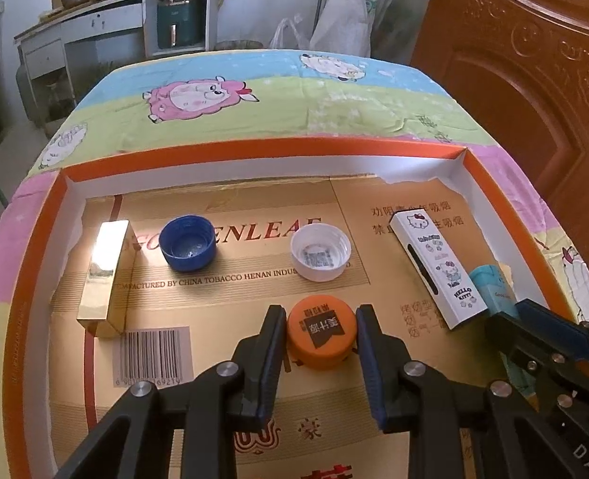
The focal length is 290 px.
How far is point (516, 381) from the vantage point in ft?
0.348

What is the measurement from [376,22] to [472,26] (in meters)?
0.758

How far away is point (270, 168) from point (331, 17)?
1.313 metres

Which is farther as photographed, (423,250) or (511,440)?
(423,250)

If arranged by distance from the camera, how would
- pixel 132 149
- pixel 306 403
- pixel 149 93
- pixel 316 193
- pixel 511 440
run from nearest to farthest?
pixel 511 440 → pixel 306 403 → pixel 316 193 → pixel 132 149 → pixel 149 93

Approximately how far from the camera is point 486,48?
0.473 metres

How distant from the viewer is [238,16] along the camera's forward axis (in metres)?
1.352

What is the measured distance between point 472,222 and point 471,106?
601 mm

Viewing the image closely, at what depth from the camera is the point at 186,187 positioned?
0.588 feet

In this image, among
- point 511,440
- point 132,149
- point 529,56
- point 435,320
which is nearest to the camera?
point 511,440

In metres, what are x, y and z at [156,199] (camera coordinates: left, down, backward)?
(0.090, -0.025, -0.172)

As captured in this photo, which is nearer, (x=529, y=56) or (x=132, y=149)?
(x=132, y=149)

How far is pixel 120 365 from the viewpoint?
0.108m

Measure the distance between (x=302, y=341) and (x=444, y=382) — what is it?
0.058m

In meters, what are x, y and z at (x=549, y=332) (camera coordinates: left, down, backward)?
(-0.138, 0.052, -0.107)

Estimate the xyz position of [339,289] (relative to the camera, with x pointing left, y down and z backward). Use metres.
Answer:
(-0.022, 0.025, -0.144)

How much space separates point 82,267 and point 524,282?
27.7 cm

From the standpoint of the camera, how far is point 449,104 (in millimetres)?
339

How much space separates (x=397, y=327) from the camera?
133mm

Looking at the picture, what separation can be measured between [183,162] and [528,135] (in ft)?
2.080

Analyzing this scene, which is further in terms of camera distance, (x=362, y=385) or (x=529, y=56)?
(x=529, y=56)

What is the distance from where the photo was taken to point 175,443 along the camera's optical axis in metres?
0.092

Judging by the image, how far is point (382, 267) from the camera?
0.154 meters
